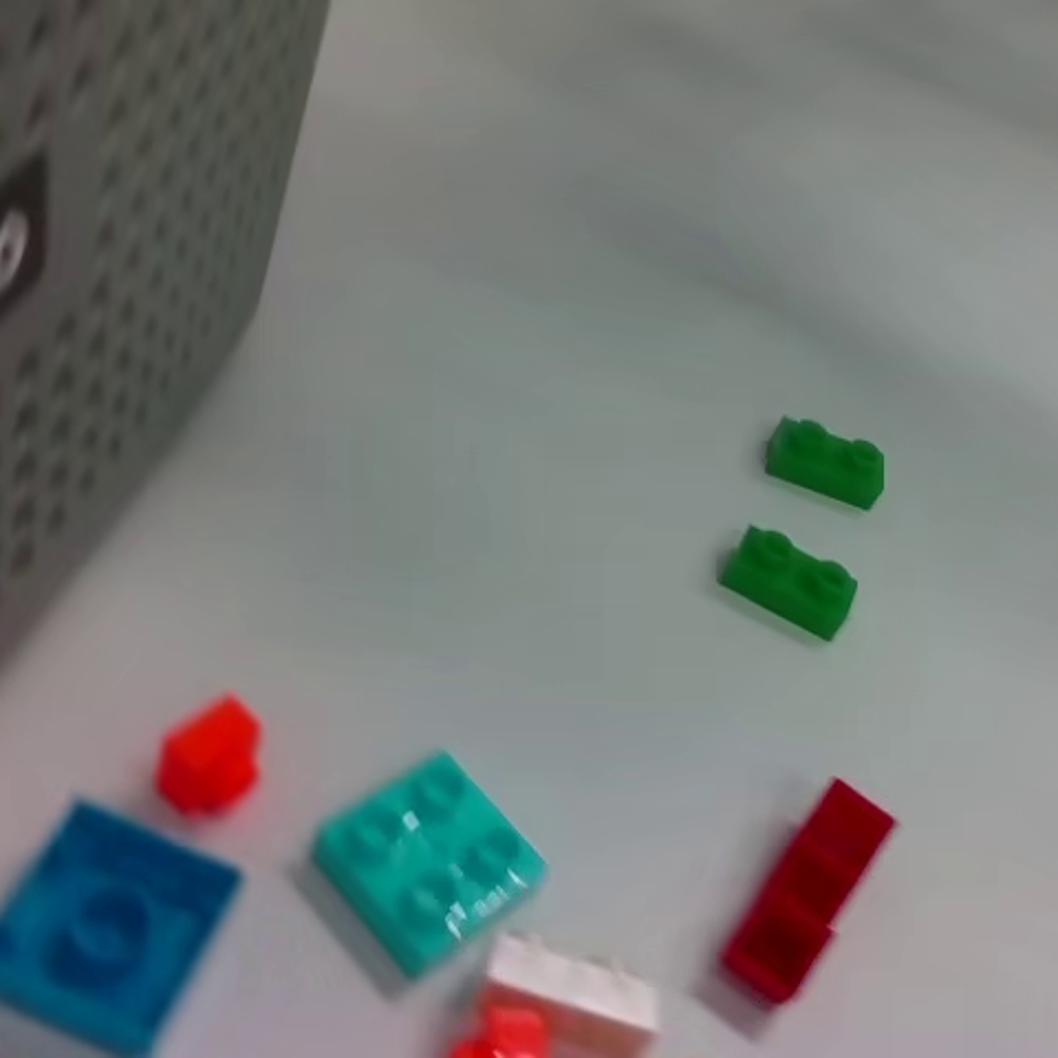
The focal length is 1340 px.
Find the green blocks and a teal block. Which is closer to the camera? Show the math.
Green blocks: pixel (825, 459), depth ≈ 36.8 cm
Teal block: pixel (426, 858), depth ≈ 24.6 cm
Depths: 24.6 < 36.8
Closer to the camera: teal block
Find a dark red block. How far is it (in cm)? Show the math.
Pixel: (812, 891)
Endpoints: (768, 871), (839, 914)
Apparent size = √((839 − 768)² + (914 − 871)²) = 83 px
Actual size ≈ 1.7 cm
Distance from the camera = focal length × actual size / apparent size = 1340 × 1.7 / 83 = 27.4 cm
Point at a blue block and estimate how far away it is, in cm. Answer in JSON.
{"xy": [106, 918], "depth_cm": 22.3}
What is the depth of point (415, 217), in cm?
40.0
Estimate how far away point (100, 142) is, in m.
0.189
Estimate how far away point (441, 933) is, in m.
0.238
